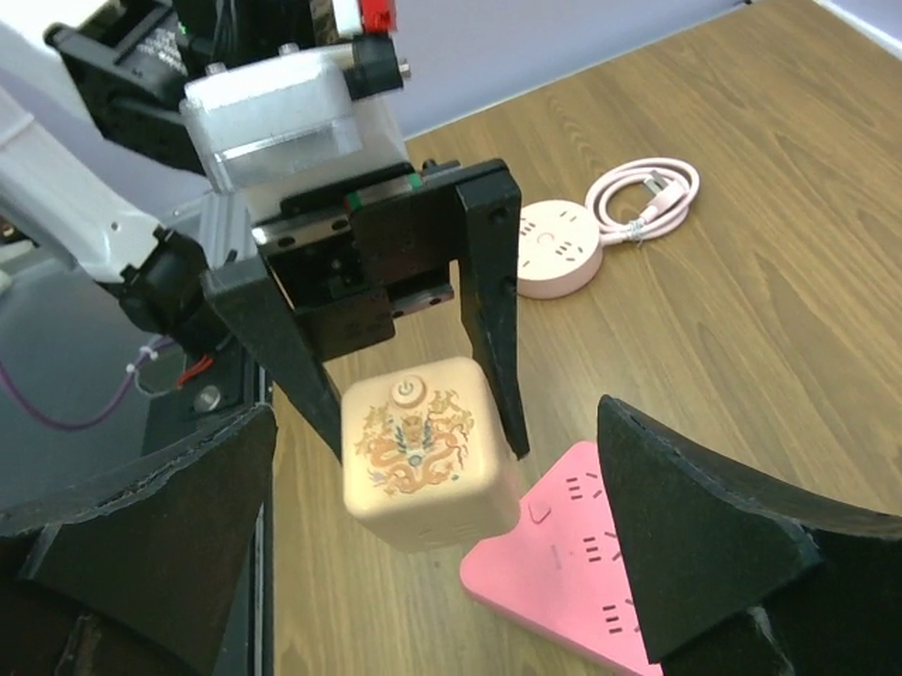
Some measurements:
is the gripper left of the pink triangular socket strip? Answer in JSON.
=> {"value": true}
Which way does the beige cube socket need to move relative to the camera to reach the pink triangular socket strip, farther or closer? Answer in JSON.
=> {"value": "farther"}
